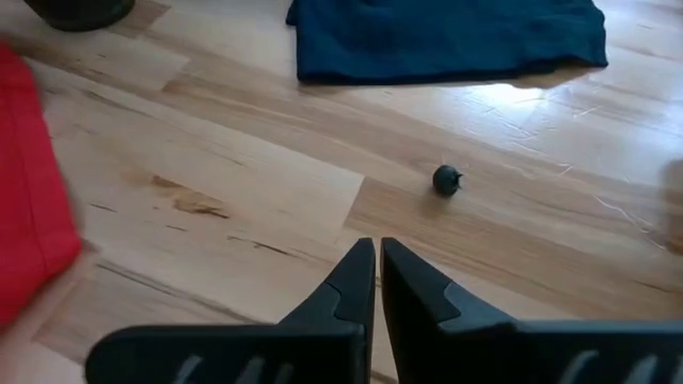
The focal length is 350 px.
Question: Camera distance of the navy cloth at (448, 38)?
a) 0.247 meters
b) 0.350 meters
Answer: a) 0.247 meters

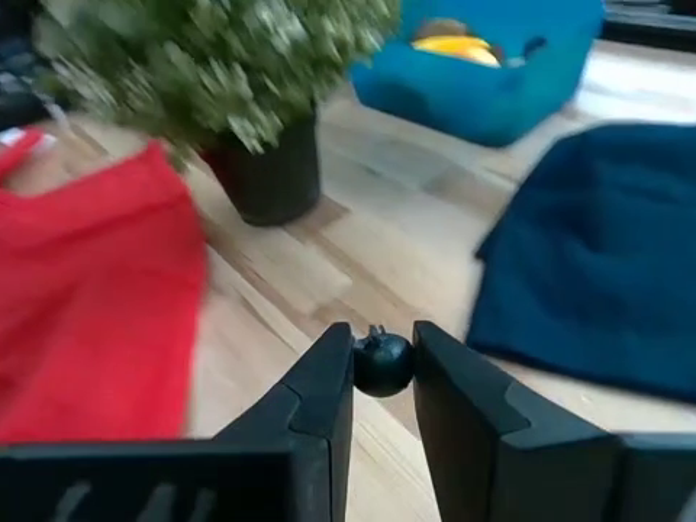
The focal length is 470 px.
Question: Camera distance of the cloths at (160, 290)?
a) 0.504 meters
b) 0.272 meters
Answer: b) 0.272 meters

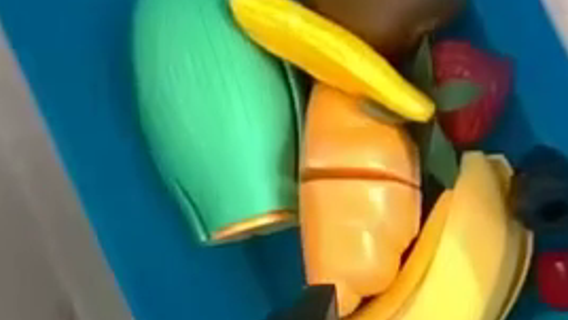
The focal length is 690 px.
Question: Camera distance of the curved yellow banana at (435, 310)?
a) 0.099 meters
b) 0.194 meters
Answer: b) 0.194 meters

